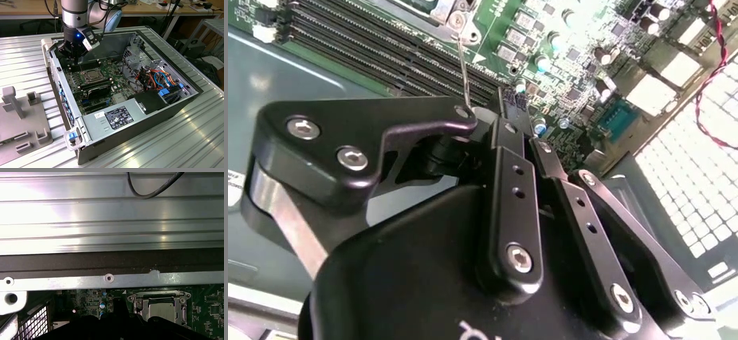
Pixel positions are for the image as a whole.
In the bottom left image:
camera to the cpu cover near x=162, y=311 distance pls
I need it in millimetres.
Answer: 214
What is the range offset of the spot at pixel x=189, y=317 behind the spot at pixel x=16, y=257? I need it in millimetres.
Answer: 157
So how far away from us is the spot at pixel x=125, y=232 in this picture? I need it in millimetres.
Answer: 250
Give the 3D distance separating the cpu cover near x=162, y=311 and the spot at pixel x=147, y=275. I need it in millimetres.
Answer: 173
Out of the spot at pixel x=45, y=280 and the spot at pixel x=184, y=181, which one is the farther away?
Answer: spot at pixel x=184, y=181
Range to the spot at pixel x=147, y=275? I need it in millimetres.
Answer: 70
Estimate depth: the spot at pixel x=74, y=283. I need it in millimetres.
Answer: 69
